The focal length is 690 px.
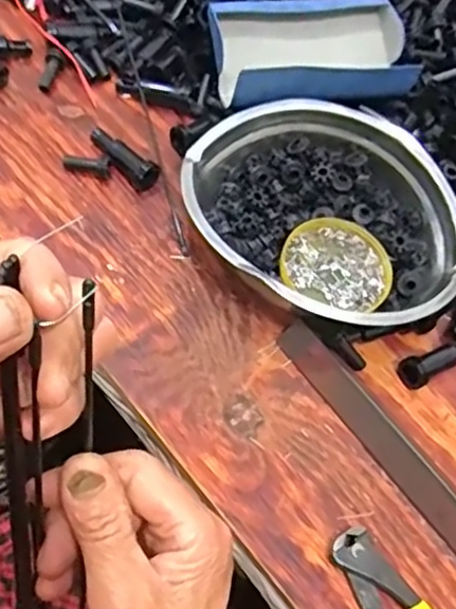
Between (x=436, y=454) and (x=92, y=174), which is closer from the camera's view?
(x=436, y=454)

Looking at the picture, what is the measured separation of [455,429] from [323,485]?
0.119 metres

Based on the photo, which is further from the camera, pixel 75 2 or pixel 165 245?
pixel 75 2

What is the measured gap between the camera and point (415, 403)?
523mm

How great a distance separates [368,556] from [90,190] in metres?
0.350

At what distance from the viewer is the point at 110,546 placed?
0.855ft

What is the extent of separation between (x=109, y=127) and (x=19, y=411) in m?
0.406

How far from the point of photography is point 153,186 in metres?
0.575

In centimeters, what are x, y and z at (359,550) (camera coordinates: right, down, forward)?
(8.6, 16.1, 44.5)

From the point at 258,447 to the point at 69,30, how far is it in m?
0.419

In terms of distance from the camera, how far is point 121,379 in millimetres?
484

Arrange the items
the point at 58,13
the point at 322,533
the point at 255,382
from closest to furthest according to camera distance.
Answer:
the point at 322,533 < the point at 255,382 < the point at 58,13

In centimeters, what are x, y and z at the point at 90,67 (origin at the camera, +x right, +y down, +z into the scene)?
(-12.4, -21.3, 62.5)

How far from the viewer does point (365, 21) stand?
637 millimetres

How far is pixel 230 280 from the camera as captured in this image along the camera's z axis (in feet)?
1.789

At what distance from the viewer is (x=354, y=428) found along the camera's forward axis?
49.9cm

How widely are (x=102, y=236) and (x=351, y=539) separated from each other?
0.961 feet

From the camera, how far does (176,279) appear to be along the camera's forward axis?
538mm

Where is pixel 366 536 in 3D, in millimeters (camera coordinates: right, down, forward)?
(93, 156, 457)

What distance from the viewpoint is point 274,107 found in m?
0.555

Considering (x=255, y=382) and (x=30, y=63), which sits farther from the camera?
(x=30, y=63)

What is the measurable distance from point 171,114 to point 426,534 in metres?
0.402

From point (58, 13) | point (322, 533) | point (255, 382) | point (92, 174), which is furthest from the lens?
point (58, 13)
